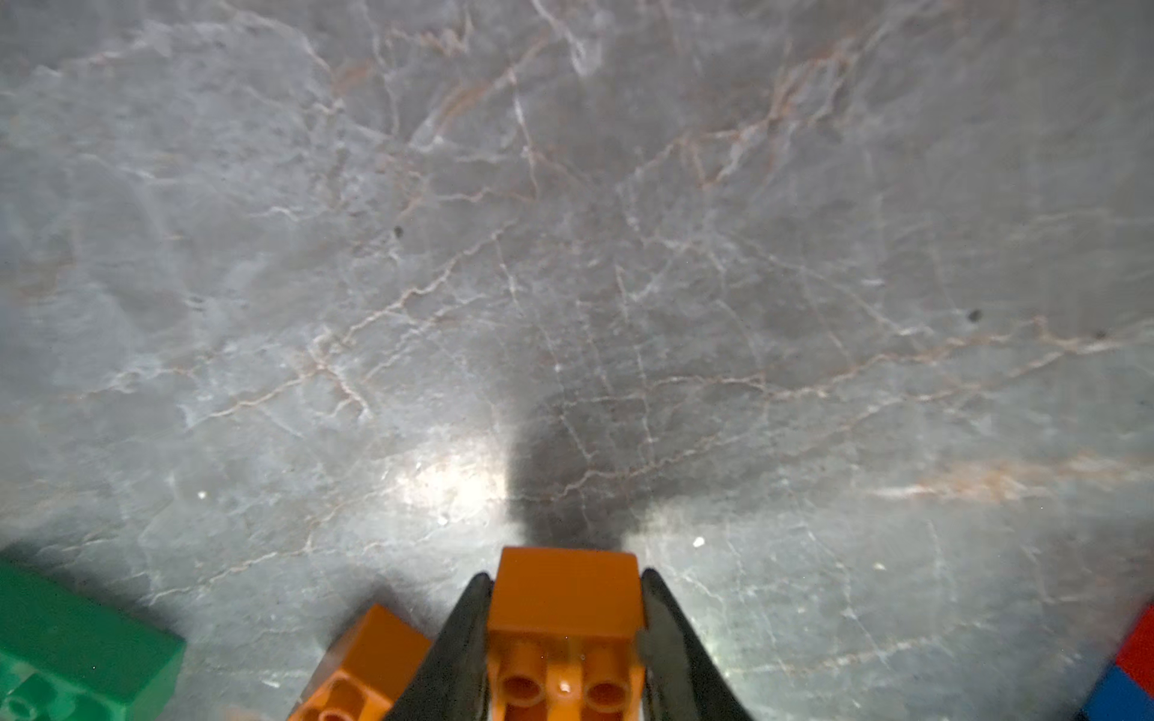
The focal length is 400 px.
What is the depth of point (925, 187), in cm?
7.6
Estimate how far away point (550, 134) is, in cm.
7.8
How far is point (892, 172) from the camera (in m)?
0.076
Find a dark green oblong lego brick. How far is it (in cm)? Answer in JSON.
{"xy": [102, 647], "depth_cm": 12.3}
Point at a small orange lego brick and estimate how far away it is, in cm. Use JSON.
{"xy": [567, 614], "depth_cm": 8.0}
